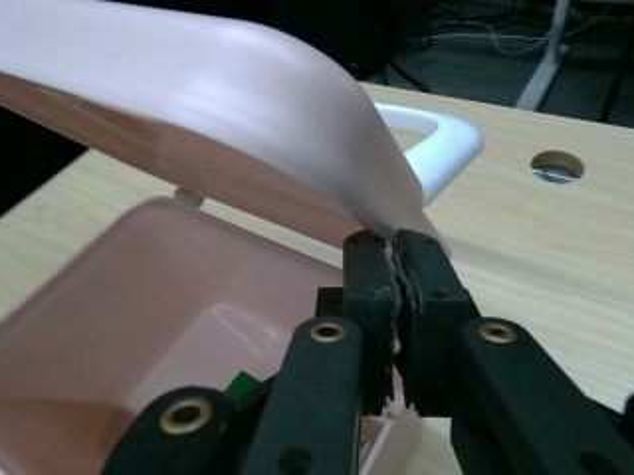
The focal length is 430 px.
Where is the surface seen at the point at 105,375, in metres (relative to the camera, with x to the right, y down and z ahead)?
(-0.150, 0.098, 0.318)

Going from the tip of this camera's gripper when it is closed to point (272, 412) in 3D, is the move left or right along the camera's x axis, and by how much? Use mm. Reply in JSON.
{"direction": "left", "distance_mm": 23}

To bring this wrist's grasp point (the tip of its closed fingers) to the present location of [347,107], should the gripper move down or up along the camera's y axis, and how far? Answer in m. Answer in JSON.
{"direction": "up", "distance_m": 0.032}

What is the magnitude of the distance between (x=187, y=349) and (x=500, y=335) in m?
0.327

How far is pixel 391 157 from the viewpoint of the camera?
10.2 centimetres

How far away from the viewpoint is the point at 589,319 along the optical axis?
0.307 metres

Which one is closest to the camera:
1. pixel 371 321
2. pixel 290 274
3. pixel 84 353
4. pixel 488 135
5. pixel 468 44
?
pixel 371 321

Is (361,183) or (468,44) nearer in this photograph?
(361,183)

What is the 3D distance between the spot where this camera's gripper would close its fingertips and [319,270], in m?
0.129

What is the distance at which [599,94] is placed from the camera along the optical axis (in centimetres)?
136.8

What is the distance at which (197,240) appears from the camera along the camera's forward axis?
0.313 m

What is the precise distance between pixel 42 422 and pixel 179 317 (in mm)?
111

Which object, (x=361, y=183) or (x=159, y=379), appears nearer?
(x=361, y=183)

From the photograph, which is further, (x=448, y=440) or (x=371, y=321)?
(x=448, y=440)

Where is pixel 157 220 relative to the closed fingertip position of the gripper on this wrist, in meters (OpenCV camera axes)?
(-0.125, -0.018, 0.190)

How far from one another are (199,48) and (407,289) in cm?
6.1

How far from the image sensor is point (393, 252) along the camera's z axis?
0.108 meters

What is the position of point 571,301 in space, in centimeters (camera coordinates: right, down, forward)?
(19.7, 5.0, 31.9)

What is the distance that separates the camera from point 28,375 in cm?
26.8

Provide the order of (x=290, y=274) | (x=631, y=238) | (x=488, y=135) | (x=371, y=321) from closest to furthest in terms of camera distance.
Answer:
(x=371, y=321), (x=290, y=274), (x=631, y=238), (x=488, y=135)

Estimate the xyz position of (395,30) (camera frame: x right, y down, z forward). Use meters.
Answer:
(0.309, -0.815, 1.668)

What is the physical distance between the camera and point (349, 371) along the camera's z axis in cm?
6.2

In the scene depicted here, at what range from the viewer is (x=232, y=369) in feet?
1.104

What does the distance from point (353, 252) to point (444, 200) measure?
0.333 metres

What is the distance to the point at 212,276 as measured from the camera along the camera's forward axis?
0.354 meters

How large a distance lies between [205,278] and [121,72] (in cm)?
27.9

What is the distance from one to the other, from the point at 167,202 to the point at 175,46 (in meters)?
0.216
